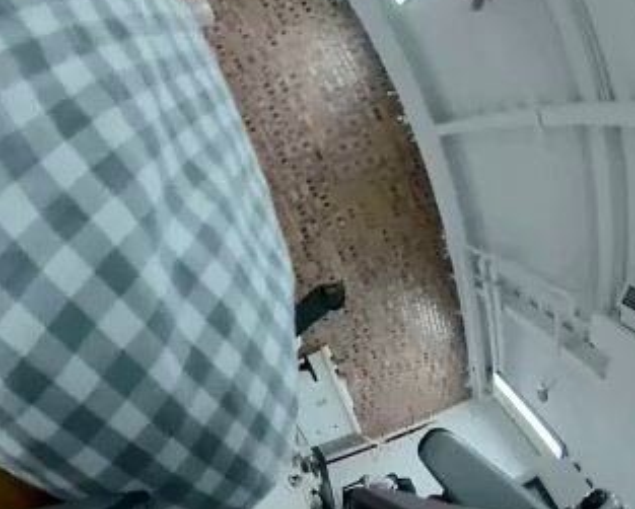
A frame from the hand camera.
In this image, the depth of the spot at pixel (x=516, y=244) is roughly 3.26m.
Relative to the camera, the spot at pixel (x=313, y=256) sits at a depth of 3.48m.
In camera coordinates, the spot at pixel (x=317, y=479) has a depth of 3.74m.
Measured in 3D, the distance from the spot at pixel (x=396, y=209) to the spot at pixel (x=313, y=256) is 1.07m.
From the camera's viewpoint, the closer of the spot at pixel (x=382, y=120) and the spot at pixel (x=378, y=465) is the spot at pixel (x=382, y=120).
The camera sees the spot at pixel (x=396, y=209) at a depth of 3.59m.
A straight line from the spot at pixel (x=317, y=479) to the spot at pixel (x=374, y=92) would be 4.96m long.
